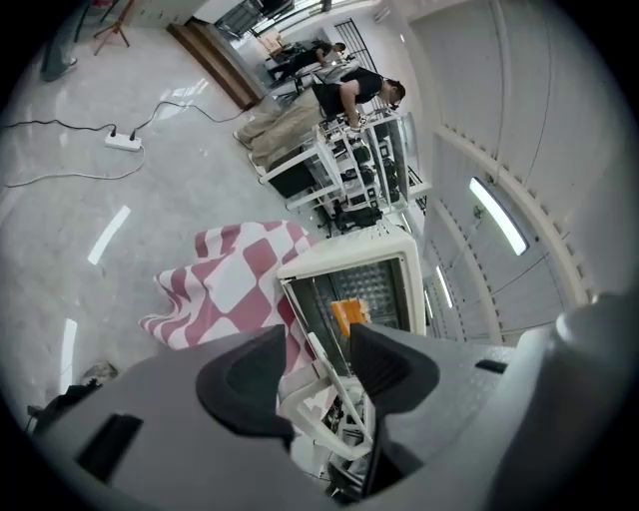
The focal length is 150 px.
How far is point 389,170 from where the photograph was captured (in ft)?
7.52

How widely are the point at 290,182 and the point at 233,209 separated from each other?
82.1cm

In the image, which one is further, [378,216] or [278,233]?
[378,216]

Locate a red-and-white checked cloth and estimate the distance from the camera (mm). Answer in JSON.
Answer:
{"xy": [231, 279], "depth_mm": 215}

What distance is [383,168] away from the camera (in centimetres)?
221.6

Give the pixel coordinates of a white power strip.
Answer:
(122, 141)

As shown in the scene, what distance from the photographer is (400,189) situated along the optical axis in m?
2.89

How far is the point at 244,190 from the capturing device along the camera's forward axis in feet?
4.02

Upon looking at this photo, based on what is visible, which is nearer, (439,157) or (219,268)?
(219,268)

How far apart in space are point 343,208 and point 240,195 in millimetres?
1957

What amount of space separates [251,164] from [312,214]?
138.4 cm

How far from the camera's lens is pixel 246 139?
1256mm

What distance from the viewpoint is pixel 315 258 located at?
0.27m

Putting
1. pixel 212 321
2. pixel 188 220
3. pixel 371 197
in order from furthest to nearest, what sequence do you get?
pixel 371 197 > pixel 188 220 > pixel 212 321

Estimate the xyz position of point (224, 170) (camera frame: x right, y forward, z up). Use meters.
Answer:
(-0.784, 1.043, 0.703)

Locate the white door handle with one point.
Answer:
(329, 370)

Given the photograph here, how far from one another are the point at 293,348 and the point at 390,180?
119.68 inches

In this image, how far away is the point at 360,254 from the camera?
223 millimetres

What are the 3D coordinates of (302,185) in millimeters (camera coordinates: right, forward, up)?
(-191, 1698, 825)

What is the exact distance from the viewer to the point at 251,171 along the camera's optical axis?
1357 millimetres
